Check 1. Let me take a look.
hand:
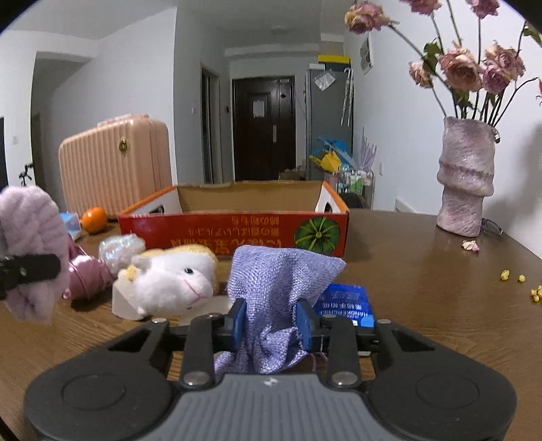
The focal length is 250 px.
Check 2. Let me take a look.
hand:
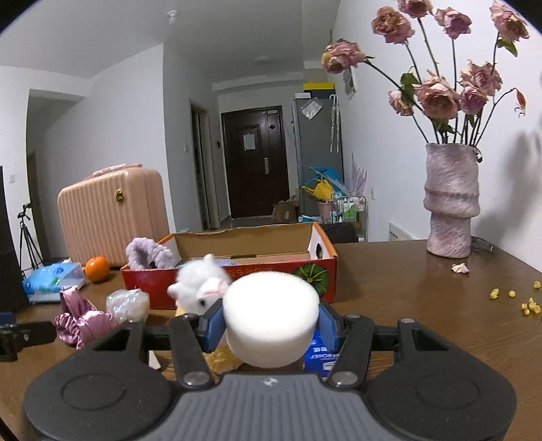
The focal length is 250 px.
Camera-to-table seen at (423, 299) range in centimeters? ~31.7 cm
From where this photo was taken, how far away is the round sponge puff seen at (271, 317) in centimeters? ~11.4 cm
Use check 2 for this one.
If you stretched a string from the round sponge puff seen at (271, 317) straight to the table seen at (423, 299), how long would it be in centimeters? ~30.5 cm
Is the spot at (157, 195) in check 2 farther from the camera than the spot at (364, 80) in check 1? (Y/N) N
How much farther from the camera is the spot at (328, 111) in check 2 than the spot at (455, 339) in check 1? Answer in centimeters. 242.8 cm
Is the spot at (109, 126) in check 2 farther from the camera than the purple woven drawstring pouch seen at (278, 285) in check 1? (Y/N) Y
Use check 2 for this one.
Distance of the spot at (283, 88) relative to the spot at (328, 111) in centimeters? ~199.6 cm
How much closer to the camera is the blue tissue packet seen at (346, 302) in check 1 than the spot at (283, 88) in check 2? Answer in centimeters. 381.4 cm
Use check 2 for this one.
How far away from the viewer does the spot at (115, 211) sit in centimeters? ~48.9 cm
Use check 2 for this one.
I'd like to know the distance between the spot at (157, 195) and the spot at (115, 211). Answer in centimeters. ~11.8 cm
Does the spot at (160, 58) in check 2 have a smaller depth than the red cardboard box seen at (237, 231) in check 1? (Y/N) N
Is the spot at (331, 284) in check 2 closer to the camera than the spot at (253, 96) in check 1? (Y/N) Y
